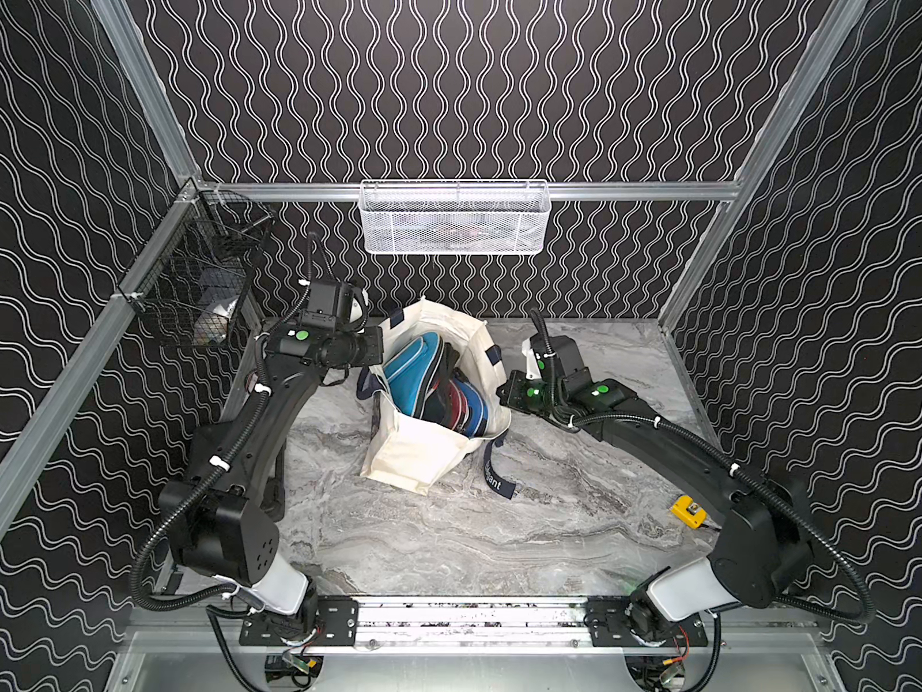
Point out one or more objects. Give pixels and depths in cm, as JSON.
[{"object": "white wire mesh basket", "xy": [455, 215], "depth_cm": 129.6}]
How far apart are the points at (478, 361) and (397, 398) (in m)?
0.202
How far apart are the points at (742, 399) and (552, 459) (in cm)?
43.9
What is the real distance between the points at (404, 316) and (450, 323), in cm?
11.2
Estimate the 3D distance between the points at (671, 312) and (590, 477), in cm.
58.3
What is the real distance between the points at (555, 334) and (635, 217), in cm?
35.2
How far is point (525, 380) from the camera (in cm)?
75.8
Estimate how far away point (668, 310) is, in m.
1.222
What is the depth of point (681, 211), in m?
1.010
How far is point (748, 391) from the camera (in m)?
0.924
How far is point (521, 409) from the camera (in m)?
0.754
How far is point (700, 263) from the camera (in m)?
1.078
